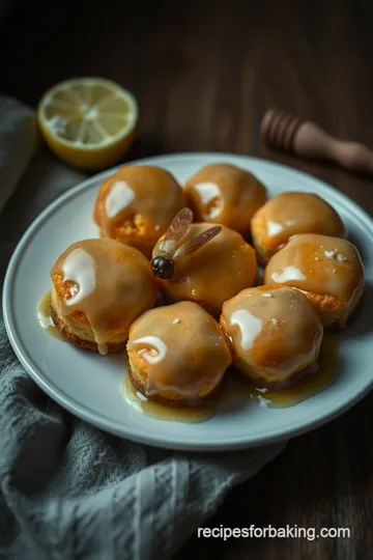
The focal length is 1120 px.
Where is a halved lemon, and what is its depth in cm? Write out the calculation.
Position in the image: (88, 121)
Edges: (37, 112), (135, 130)
Size in the image = √((135 - 37)² + (130 - 112)²) = 100 px
Physical size ≈ 6.5 cm
Distance = focal length · physical size / size in the image = 1120 · 6.5 / 100 = 72.8 cm
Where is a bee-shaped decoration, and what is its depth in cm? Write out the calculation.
Position in the image: (177, 246)
Edges: (153, 274), (217, 225)
Size in the image = √((217 - 153)² + (274 - 225)²) = 81 px
Physical size ≈ 4.2 cm
Distance = focal length · physical size / size in the image = 1120 · 4.2 / 81 = 58.1 cm
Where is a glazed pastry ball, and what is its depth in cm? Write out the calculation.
Position in the image: (99, 292)
Edges: (81, 346), (118, 242)
Size in the image = √((118 - 81)² + (346 - 242)²) = 110 px
Physical size ≈ 5.8 cm
Distance = focal length · physical size / size in the image = 1120 · 5.8 / 110 = 59.1 cm
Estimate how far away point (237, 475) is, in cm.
54.7
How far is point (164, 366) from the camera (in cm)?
54.9
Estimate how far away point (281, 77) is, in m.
0.83
